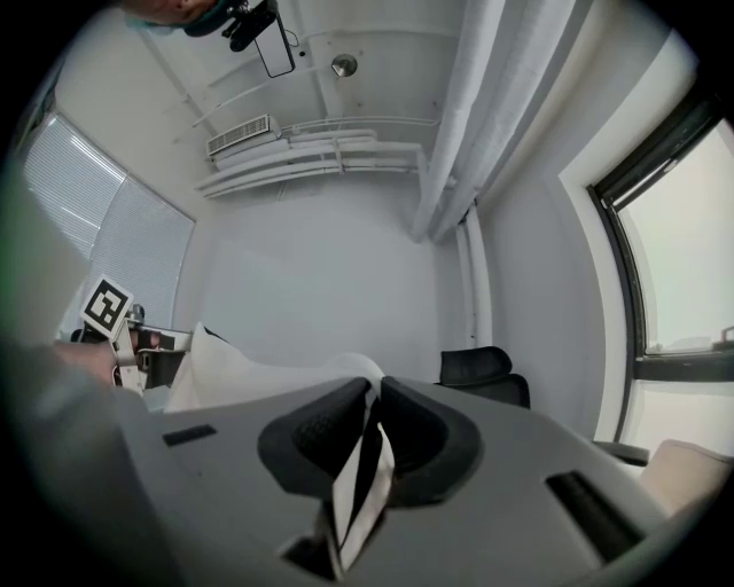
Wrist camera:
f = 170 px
Operator: Can you tell me whether pixel (489, 150) or pixel (410, 362) is closer to the camera?
Robot: Should be pixel (489, 150).
Operator: depth from camera for pixel (476, 300)
In m, please.
Robot: 1.06 m.
Operator: Please compute the straight-line distance between pixel (284, 140) and pixel (489, 150). In m, please.
Robot: Looks like 1.90 m.
Operator: Estimate depth: pixel (284, 140). In m, please.
Robot: It's 1.38 m away.
Operator: How far is pixel (319, 250) from me, looking through this camera in m?
Robot: I'd say 1.75 m.
Operator: I'm checking: pixel (274, 234) further than 0.81 m from the camera?
Robot: yes
Operator: Depth estimate for pixel (258, 322), please. In m, please.
Robot: 1.60 m from the camera.
Operator: Report the point-to-point distance between pixel (274, 234) and pixel (258, 322). In m, please.
Robot: That's roughly 1.03 m.
